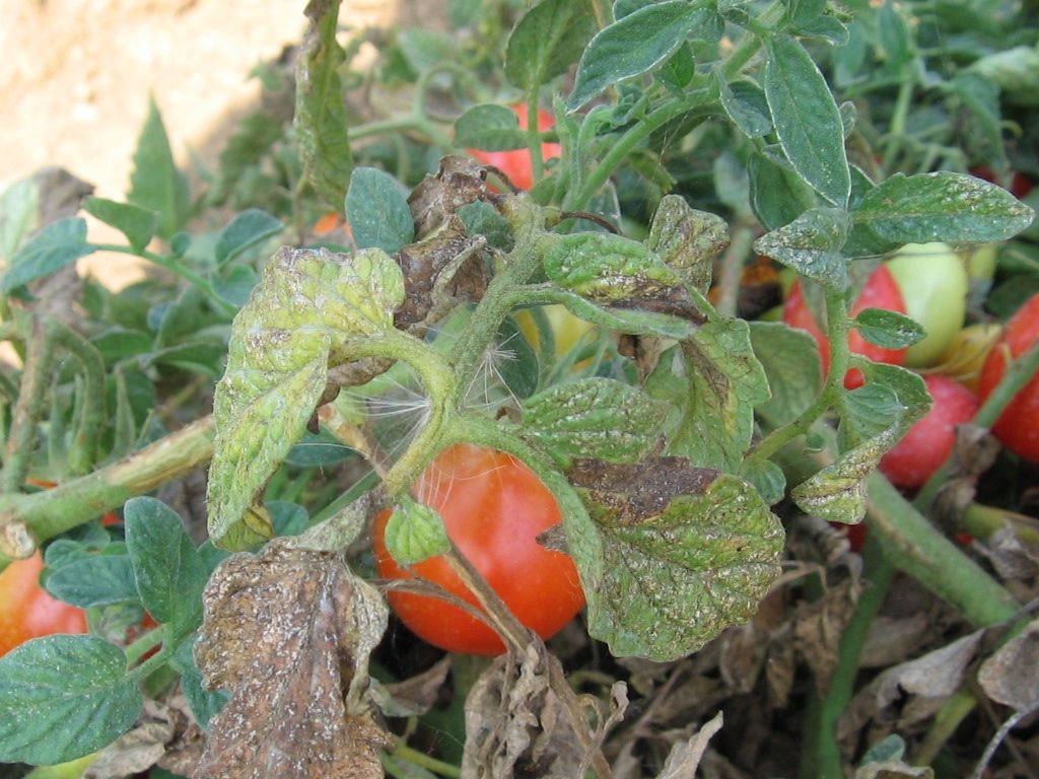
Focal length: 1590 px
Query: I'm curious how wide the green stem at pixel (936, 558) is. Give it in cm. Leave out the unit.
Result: 1.4
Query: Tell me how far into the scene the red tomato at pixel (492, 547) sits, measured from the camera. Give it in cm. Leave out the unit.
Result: 38.9
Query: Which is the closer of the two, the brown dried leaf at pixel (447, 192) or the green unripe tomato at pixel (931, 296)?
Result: brown dried leaf
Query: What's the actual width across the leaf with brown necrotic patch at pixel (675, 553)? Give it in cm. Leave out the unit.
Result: 4.1
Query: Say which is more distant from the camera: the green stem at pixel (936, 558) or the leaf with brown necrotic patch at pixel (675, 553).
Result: green stem
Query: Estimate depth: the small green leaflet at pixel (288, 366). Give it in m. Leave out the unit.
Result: 0.299
